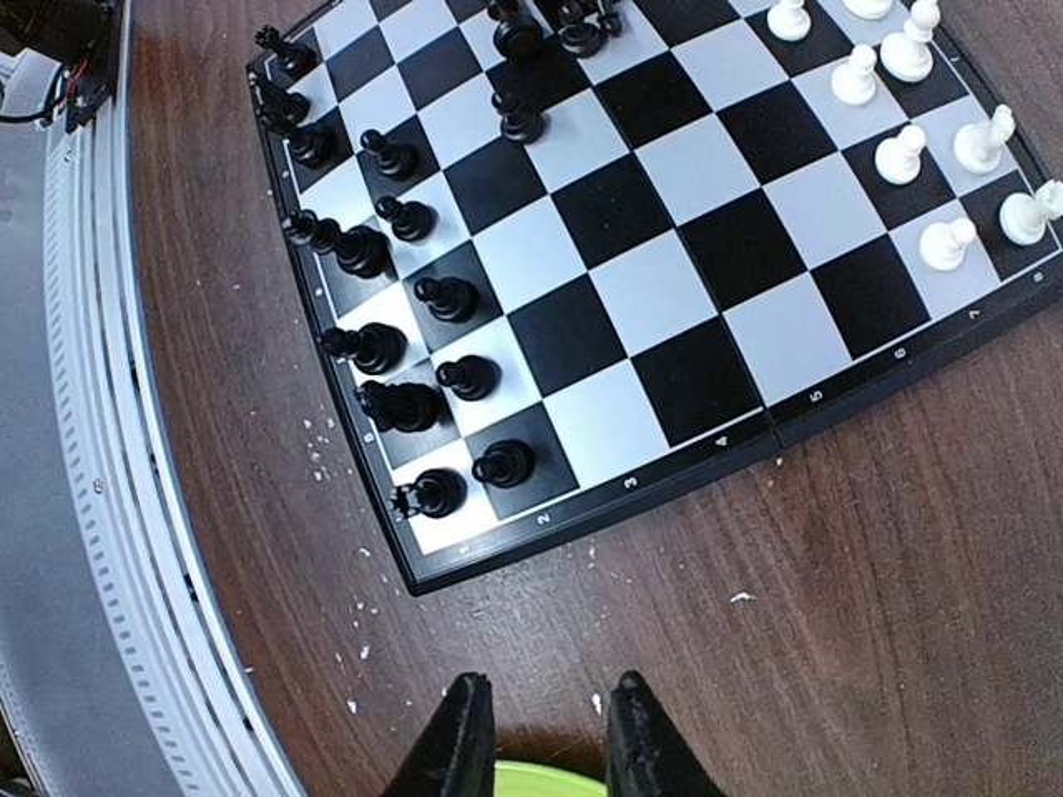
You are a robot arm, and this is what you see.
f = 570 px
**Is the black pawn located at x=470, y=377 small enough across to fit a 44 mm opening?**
Yes.

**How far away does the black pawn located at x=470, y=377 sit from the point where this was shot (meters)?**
It's roughly 0.185 m from the lens.

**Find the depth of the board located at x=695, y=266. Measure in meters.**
0.172 m from the camera.

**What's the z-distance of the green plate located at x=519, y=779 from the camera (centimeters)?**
I'd say 19.0 cm.

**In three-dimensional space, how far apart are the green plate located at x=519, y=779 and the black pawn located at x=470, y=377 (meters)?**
Close to 0.160 m.

